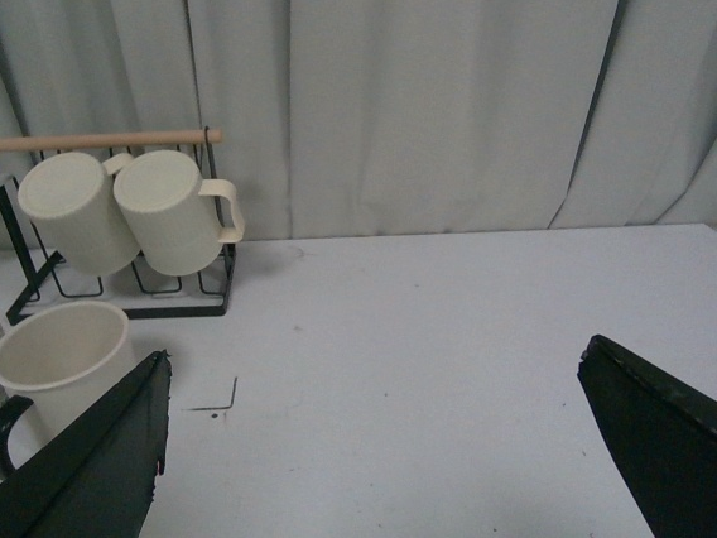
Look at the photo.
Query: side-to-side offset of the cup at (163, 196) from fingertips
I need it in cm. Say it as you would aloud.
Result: Left thirteen centimetres
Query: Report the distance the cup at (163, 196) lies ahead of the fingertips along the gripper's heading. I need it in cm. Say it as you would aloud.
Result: Thirty-one centimetres
